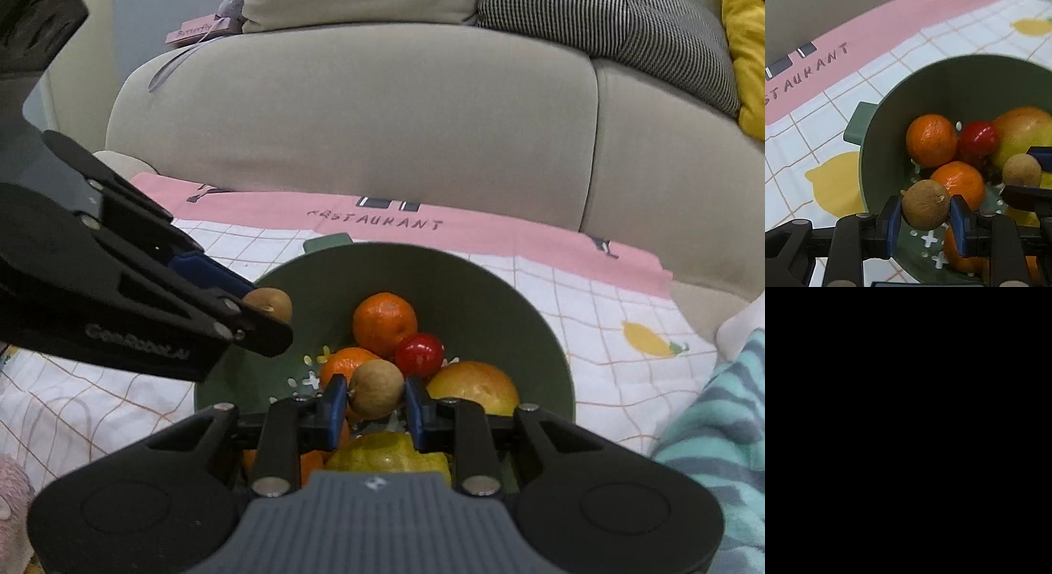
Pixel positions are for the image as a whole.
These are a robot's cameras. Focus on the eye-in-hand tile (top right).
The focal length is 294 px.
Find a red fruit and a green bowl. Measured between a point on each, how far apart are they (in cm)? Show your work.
Red fruit: at (977, 137), depth: about 22.3 cm
Green bowl: at (888, 114), depth: about 21.0 cm
Gap across the image: about 6.9 cm
Depth gap = 22.3 - 21.0 = 1.3 cm
Total distance = sqrt(gap across the image^2 + depth gap^2) = sqrt(6.9^2 + 1.3^2) = 7.0 cm
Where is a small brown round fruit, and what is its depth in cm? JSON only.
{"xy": [926, 203], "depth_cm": 14.4}
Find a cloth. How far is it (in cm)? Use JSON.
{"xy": [770, 153], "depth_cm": 27.8}
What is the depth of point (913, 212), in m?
0.144
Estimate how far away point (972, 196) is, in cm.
21.1
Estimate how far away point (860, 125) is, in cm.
19.2
